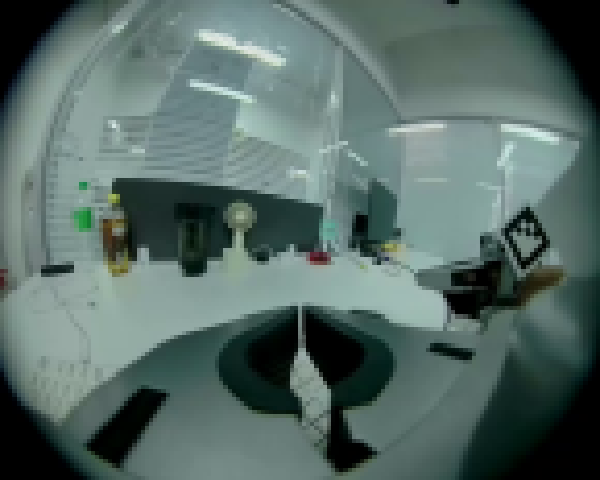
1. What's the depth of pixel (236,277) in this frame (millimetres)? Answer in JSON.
{"value_mm": 369}
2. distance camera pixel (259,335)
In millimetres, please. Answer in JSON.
{"value_mm": 60}
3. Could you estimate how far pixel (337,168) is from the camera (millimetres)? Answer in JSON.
{"value_mm": 754}
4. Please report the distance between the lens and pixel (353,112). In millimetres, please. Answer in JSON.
{"value_mm": 761}
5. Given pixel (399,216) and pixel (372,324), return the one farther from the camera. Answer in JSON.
{"value": "pixel (399,216)"}
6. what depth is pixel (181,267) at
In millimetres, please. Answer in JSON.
{"value_mm": 311}
